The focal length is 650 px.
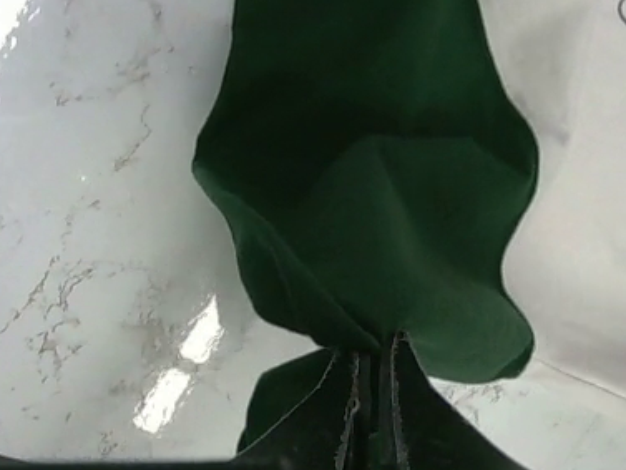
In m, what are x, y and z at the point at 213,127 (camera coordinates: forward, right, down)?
(0.274, -0.040, -0.044)

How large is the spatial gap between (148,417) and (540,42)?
10.04 inches

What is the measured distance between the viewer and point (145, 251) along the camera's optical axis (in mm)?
284

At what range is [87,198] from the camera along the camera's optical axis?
27.2 centimetres

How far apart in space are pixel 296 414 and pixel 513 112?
0.801ft

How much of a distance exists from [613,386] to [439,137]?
211mm

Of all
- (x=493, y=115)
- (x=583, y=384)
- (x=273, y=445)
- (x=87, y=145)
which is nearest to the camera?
(x=273, y=445)

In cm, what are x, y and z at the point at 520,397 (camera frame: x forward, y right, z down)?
(36.5, 12.1, 9.5)

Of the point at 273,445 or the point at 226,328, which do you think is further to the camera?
the point at 226,328

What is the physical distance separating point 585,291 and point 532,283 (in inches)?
1.51

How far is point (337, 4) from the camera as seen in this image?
0.267 meters

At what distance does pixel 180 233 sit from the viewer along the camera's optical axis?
28.6cm

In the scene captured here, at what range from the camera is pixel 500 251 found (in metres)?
0.317

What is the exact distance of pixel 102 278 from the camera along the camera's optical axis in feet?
0.929

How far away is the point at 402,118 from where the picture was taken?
0.924 ft

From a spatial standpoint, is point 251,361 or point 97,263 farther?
point 251,361

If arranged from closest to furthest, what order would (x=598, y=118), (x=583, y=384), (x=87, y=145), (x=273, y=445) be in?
(x=273, y=445) → (x=87, y=145) → (x=598, y=118) → (x=583, y=384)

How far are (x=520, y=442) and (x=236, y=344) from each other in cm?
18.9

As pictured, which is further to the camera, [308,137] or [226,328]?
[226,328]

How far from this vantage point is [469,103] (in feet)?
0.955

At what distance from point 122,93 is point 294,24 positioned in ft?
0.240

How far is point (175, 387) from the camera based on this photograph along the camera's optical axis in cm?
30.7

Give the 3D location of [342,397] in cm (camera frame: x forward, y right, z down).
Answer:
(10.2, 0.5, 2.6)
